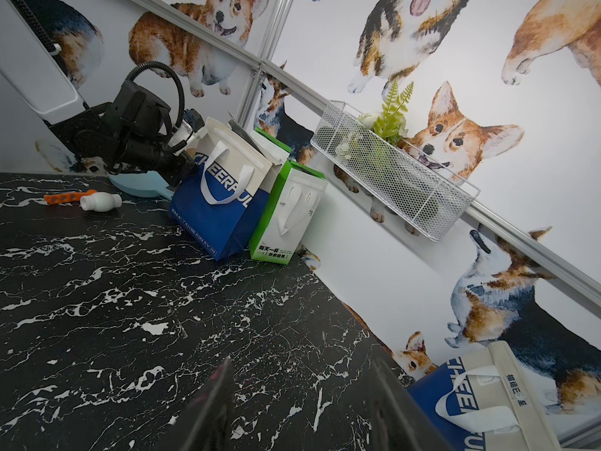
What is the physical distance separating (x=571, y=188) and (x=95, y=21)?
1.043m

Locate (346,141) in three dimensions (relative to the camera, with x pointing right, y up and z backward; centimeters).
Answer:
(11.2, 18.8, -61.2)

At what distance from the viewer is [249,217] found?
62.2 centimetres

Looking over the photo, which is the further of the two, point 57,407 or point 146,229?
point 146,229

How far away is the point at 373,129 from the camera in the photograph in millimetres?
563

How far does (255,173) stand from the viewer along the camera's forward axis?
56.5cm

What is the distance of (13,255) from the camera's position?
16.95 inches

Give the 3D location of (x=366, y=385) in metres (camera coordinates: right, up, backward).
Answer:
(0.150, -0.340, -0.569)

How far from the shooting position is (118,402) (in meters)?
0.346

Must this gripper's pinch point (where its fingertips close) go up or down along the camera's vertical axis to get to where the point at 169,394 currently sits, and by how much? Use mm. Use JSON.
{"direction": "down", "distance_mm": 186}

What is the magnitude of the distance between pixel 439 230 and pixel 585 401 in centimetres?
43.6

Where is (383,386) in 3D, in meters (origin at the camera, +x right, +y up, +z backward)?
(0.025, -0.046, -0.075)

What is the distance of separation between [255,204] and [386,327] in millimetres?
494

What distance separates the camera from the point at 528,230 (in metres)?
0.527

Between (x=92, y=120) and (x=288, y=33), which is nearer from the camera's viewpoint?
(x=92, y=120)

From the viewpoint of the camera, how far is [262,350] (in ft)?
1.673

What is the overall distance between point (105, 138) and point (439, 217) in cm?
60.5

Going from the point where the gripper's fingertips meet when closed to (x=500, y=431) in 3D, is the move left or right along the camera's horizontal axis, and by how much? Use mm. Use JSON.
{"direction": "right", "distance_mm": 296}

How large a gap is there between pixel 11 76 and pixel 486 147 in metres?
0.789

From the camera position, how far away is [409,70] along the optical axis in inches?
24.99

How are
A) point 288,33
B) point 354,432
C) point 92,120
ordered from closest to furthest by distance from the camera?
point 92,120 → point 354,432 → point 288,33

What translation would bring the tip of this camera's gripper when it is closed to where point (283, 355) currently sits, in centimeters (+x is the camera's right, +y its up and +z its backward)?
(-3.8, -20.1, -42.8)

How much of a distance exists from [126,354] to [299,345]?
32.3 centimetres

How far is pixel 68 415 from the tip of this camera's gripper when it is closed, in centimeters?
40.7

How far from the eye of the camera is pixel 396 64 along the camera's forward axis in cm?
65.1

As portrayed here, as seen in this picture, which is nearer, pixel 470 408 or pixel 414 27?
pixel 470 408

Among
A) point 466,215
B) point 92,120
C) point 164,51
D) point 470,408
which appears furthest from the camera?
point 164,51
